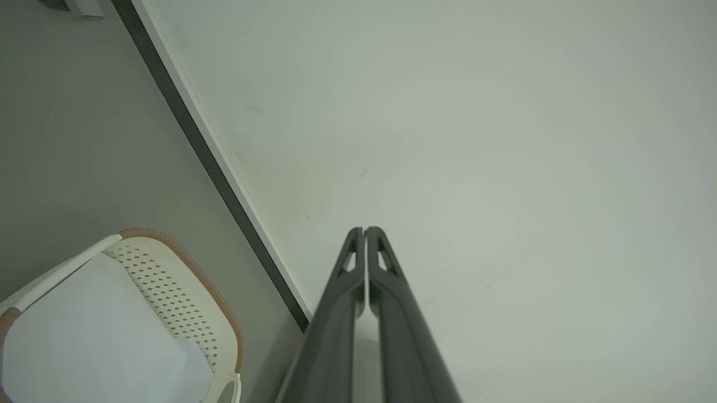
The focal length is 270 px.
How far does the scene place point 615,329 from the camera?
744mm

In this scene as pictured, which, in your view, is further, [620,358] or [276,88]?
[620,358]

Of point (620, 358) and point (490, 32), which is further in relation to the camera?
point (620, 358)

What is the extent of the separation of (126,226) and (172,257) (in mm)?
157

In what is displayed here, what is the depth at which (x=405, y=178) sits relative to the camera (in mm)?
620

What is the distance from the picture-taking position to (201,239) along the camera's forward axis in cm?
61.6

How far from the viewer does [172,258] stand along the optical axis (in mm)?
398

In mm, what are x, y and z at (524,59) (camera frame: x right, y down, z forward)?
(301, -279, 481)

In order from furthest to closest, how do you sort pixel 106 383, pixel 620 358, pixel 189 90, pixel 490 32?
pixel 620 358
pixel 189 90
pixel 490 32
pixel 106 383

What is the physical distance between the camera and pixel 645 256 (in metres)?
0.626

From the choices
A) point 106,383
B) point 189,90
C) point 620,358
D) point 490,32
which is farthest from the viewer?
point 620,358

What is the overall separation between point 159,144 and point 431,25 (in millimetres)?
589

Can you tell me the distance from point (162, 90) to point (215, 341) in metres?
0.542

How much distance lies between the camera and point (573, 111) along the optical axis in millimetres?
508

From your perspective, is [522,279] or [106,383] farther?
[522,279]

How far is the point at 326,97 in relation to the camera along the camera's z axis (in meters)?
0.560

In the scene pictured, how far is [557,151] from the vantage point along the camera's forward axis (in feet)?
1.797

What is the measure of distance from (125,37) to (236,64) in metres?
0.235

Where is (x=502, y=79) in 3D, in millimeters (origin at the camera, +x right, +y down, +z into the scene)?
(270, -252, 502)

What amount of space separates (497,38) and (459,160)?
228mm

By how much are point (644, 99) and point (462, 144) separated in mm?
334

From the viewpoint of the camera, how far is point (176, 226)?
565 mm

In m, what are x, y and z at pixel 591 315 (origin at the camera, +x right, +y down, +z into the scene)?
(0.650, 0.286, 0.732)
